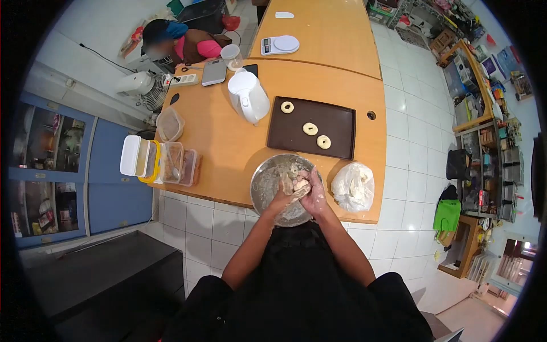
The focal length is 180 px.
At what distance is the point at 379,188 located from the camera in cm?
67.8

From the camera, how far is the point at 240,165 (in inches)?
29.79

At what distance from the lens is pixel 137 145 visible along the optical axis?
18.97 inches

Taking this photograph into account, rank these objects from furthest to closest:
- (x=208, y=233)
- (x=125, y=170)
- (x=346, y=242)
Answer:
1. (x=208, y=233)
2. (x=125, y=170)
3. (x=346, y=242)

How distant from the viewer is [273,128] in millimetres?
742

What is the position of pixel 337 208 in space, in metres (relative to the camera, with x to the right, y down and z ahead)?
(0.251, 0.126, 0.687)

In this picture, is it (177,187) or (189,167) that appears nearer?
(189,167)

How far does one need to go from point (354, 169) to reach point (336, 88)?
0.40 meters

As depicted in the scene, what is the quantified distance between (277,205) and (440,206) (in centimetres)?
185.0

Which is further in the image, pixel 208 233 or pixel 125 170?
pixel 208 233

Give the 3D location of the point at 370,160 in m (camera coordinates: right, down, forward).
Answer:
(0.412, -0.074, 0.690)

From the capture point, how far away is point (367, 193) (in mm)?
687

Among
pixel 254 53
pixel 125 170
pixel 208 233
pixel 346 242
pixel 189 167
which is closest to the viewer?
pixel 346 242

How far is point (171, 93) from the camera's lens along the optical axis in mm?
762

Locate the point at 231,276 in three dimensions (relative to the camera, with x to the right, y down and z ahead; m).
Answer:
(-0.118, 0.255, 0.392)

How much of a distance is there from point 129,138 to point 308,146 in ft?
2.42

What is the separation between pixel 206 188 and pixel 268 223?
45.2 cm

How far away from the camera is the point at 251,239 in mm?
438

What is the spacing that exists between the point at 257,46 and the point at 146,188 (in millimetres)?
1575

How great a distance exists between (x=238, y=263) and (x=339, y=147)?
58.5 centimetres

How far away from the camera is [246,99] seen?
53.5 centimetres

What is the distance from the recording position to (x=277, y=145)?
739mm
